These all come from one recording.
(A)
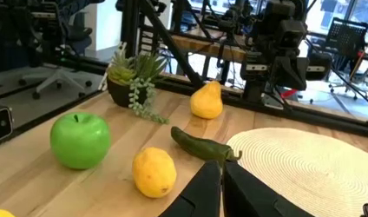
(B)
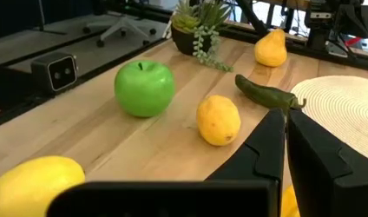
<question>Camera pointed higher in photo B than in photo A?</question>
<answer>No.</answer>
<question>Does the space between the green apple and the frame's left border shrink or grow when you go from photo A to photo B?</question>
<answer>Grow.</answer>
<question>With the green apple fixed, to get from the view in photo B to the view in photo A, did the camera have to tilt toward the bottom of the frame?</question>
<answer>No.</answer>
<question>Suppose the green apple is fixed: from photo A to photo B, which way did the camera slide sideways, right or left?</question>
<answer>Left.</answer>
